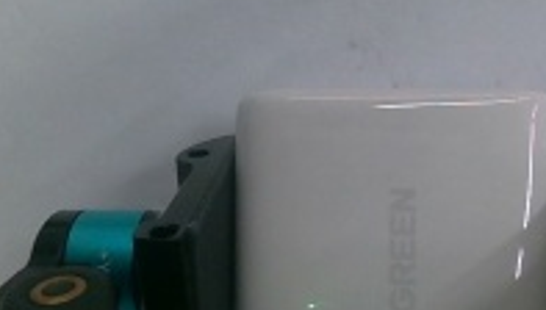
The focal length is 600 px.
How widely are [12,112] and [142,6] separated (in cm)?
3.1

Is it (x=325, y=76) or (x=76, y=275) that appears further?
(x=325, y=76)

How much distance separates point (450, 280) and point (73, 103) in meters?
0.08

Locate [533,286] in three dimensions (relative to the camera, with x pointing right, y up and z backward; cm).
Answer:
(3.5, -1.8, -7.7)

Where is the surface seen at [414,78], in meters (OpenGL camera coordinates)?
(0.026, 0.014, -0.109)

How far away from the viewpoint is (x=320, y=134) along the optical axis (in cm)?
8.4

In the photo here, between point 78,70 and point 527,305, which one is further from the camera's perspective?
point 78,70

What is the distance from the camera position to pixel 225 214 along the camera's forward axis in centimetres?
8.3

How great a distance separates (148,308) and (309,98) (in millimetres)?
35

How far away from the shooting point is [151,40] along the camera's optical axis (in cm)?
11.6

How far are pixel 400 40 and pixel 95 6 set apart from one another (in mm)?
57

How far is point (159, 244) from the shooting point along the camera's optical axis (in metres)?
0.07

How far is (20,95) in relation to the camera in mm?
117

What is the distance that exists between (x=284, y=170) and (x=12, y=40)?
65 mm

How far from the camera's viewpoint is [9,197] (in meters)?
0.12

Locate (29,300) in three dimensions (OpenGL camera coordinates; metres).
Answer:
(-0.026, -0.016, -0.068)

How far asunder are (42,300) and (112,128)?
0.05 meters

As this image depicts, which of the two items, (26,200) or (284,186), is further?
(26,200)

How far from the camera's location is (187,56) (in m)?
0.12

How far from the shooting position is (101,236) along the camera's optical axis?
0.08m

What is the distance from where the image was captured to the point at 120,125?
4.49 inches
